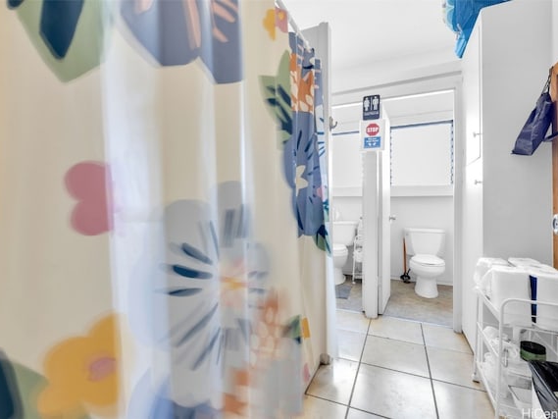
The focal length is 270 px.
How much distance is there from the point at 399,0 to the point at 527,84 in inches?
45.4

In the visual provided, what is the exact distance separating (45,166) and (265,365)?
867 mm

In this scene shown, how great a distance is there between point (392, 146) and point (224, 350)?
331cm

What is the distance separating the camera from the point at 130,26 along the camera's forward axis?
538 millimetres

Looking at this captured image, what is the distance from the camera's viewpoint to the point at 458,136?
1924 millimetres

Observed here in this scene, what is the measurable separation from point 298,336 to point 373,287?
128cm

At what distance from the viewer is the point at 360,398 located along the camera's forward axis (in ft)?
4.32

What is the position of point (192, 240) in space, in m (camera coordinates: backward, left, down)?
(-0.65, 0.20, 0.07)

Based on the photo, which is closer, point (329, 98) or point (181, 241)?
point (181, 241)

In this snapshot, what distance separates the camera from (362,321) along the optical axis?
215cm

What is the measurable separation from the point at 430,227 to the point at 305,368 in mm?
2475

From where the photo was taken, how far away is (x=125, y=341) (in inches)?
21.3

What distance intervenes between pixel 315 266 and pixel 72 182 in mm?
1172

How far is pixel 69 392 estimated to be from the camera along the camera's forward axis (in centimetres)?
47

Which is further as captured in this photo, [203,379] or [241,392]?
[241,392]

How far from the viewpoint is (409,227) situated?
126 inches

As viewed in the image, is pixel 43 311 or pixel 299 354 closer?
pixel 43 311

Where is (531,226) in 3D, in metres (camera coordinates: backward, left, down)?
(-1.39, -1.34, 0.09)

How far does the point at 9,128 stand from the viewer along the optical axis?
0.41 m

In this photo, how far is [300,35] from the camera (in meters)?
1.31

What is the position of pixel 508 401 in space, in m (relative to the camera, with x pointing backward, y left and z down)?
(-1.17, -1.03, 0.86)

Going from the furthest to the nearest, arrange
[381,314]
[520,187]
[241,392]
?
[381,314] → [520,187] → [241,392]

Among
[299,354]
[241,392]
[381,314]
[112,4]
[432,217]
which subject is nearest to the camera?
[112,4]
